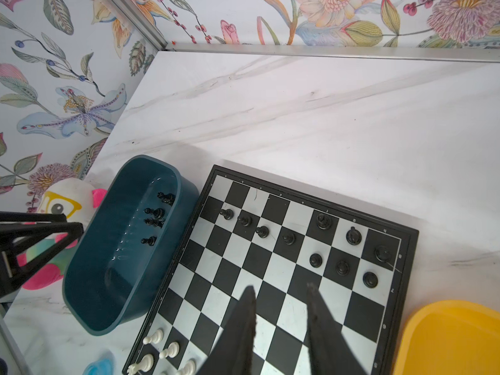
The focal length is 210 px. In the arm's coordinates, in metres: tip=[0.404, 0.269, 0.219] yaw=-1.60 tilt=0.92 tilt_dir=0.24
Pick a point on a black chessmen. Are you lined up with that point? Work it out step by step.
Black chessmen: at (353, 236)
Where the gripper would land, going straight down: (326, 281)
Gap right in the picture ≈ 0.039 m
Gap up in the picture ≈ 0.044 m
Picture right, in the arm's axes = (cos(yaw), sin(yaw)) = (cos(-1.60), sin(-1.60)) = (-0.029, -1.000)
Picture up, in the arm's axes = (-sin(yaw), cos(yaw)) = (1.000, -0.029)
Move = gap right · picture right + gap up · picture up = 0.039 · (-0.029, -1.000) + 0.044 · (1.000, -0.029) = (0.043, -0.040) m
Goal = tip + move = (0.404, 0.269) + (0.043, -0.040) = (0.447, 0.229) m
Length of the move = √(0.043² + (-0.040)²) = 0.059 m
Lined up (within 0.02 m)? 0.059 ≥ 0.02, so no
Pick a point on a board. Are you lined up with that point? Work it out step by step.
Board: at (224, 259)
Where the gripper would land, going straight down: (326, 281)
Gap right in the picture ≈ -0.144 m
Gap up in the picture ≈ 0.027 m
Picture right, in the arm's axes = (cos(yaw), sin(yaw)) = (cos(-1.60), sin(-1.60)) = (-0.029, -1.000)
Picture up, in the arm's axes = (-sin(yaw), cos(yaw)) = (1.000, -0.029)
Move = gap right · picture right + gap up · picture up = -0.144 · (-0.029, -1.000) + 0.027 · (1.000, -0.029) = (0.031, 0.143) m
Goal = tip + move = (0.404, 0.269) + (0.031, 0.143) = (0.435, 0.412) m
Length of the move = √(0.031² + 0.143²) = 0.146 m
Lined up (within 0.02 m)? 0.146 ≥ 0.02, so no
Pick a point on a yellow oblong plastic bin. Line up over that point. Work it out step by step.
Yellow oblong plastic bin: at (460, 339)
Where the gripper would land, going straight down: (326, 281)
Gap right in the picture ≈ 0.127 m
Gap up in the picture ≈ -0.050 m
Picture right, in the arm's axes = (cos(yaw), sin(yaw)) = (cos(-1.60), sin(-1.60)) = (-0.029, -1.000)
Picture up, in the arm's axes = (-sin(yaw), cos(yaw)) = (1.000, -0.029)
Move = gap right · picture right + gap up · picture up = 0.127 · (-0.029, -1.000) + (-0.050) · (1.000, -0.029) = (-0.054, -0.126) m
Goal = tip + move = (0.404, 0.269) + (-0.054, -0.126) = (0.350, 0.143) m
Length of the move = √((-0.054)² + (-0.126)²) = 0.137 m
Lined up before the move (within 0.02 m)? 0.137 ≥ 0.02, so no
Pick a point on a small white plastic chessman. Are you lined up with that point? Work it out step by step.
Small white plastic chessman: at (156, 337)
Where the gripper would land, going straight down: (326, 281)
Gap right in the picture ≈ -0.242 m
Gap up in the picture ≈ -0.068 m
Picture right, in the arm's axes = (cos(yaw), sin(yaw)) = (cos(-1.60), sin(-1.60)) = (-0.029, -1.000)
Picture up, in the arm's axes = (-sin(yaw), cos(yaw)) = (1.000, -0.029)
Move = gap right · picture right + gap up · picture up = -0.242 · (-0.029, -1.000) + (-0.068) · (1.000, -0.029) = (-0.061, 0.244) m
Goal = tip + move = (0.404, 0.269) + (-0.061, 0.244) = (0.343, 0.513) m
Length of the move = √((-0.061)² + 0.244²) = 0.252 m
Lined up (within 0.02 m)? 0.252 ≥ 0.02, so no
